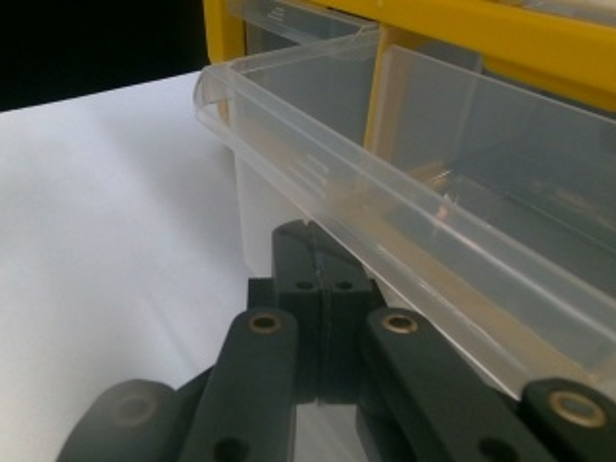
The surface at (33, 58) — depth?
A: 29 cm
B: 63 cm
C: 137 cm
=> B
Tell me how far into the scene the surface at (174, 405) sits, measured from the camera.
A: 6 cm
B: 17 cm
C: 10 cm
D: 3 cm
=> A
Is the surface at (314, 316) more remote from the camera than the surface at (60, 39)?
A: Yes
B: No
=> B
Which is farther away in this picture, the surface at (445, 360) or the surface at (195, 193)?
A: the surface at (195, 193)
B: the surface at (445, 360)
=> A
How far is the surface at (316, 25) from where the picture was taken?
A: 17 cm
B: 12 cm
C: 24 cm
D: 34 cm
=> A
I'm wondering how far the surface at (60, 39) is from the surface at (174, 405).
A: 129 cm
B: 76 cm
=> B
